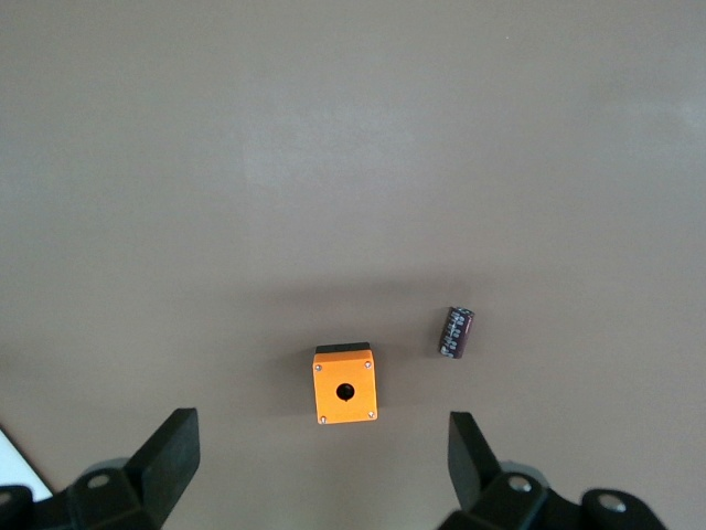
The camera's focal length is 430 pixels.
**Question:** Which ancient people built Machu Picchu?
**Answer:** The Incas

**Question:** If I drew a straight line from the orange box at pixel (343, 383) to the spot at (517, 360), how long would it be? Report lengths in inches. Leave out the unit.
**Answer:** 9.5

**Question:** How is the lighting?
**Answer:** The lighting is soft and diffuse, with faint shadows around the objects.

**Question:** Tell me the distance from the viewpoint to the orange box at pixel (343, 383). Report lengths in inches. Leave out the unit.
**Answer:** 20.3

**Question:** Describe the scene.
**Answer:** An orange box-like object with a dark round hole and a small dark cylinder with pale markings sit on a plain grey-beige surface. Two black gripper fingers reach in from the bottom corners, and a bright pale patch shows at the lower left edge.

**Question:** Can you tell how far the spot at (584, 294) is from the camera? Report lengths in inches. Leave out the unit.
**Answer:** 22.3

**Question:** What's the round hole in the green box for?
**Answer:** The box is orange; the hole's purpose isn't clear.

